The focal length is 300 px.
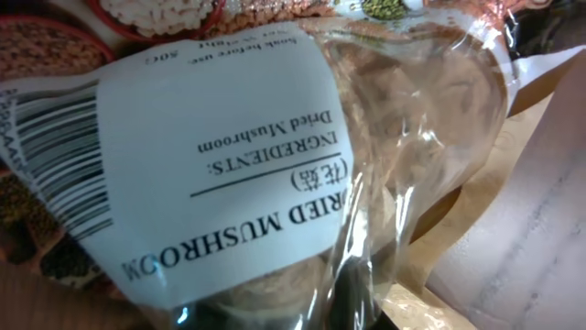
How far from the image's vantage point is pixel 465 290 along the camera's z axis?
0.330 feet

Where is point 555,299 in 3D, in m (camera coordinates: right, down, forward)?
(0.090, 0.046, 0.100)

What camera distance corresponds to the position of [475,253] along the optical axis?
0.099 m

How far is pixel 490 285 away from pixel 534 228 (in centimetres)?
2.4

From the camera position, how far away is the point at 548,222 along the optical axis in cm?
9.6

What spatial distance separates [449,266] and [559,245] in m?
0.036

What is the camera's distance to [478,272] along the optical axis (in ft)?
0.327

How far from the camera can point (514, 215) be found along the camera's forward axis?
97mm

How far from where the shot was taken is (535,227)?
97mm

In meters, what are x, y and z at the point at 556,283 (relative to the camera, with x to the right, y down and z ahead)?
(0.089, 0.040, 0.099)

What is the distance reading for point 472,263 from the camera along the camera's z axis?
99 mm

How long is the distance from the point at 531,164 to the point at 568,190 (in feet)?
0.048

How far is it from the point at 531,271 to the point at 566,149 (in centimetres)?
4.2

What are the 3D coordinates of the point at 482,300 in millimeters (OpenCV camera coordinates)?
(66, 47, 101)

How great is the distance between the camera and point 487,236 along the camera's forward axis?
9.8 cm

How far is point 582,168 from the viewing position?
0.307 ft

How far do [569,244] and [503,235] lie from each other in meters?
0.021
